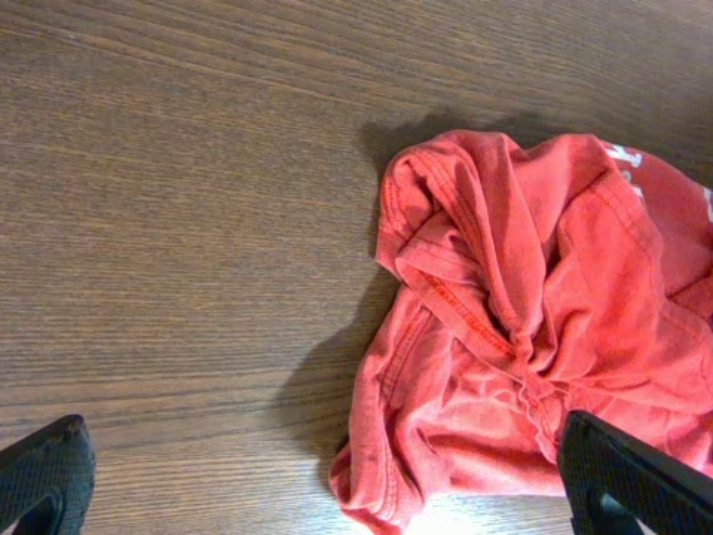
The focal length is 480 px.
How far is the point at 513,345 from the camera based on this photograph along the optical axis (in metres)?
0.241

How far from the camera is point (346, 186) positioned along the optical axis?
9.70 inches

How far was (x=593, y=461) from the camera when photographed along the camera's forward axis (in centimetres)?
8.6

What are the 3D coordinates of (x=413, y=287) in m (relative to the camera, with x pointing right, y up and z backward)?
(0.028, -0.010, -0.243)

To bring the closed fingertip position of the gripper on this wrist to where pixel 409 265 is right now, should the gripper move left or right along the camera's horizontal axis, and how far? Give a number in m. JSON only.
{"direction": "right", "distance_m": 0.032}

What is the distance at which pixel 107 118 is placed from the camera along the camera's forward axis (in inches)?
7.86

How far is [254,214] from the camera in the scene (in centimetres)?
22.6

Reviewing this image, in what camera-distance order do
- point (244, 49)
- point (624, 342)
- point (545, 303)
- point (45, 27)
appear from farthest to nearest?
point (624, 342) > point (545, 303) > point (244, 49) > point (45, 27)

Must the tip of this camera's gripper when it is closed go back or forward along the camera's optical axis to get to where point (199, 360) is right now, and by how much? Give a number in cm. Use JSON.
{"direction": "forward", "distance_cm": 12.1}

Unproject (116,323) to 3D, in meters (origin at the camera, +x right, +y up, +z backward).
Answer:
(-0.103, -0.024, -0.202)

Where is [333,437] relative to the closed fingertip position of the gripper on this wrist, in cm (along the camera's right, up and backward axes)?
(-0.5, -5.2, -14.8)

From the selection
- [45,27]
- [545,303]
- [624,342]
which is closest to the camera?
[45,27]

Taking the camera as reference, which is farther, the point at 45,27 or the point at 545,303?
the point at 545,303

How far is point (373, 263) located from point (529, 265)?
0.077 metres

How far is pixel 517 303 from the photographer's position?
0.781 ft

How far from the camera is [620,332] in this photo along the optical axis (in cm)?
28.7

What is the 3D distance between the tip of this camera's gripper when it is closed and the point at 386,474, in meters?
0.136

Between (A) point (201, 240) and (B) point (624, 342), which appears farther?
(B) point (624, 342)

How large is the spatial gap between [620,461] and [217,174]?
19.1 centimetres

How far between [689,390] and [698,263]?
0.275 ft

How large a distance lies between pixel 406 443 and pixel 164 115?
0.608 ft

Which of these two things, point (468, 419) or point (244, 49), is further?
point (468, 419)

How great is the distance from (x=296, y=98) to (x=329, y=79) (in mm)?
21

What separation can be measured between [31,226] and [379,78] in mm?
179

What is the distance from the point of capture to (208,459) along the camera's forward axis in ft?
0.714

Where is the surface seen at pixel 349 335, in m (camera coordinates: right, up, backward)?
(-0.004, -0.034, -0.247)

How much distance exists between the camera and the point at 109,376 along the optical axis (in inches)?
7.88
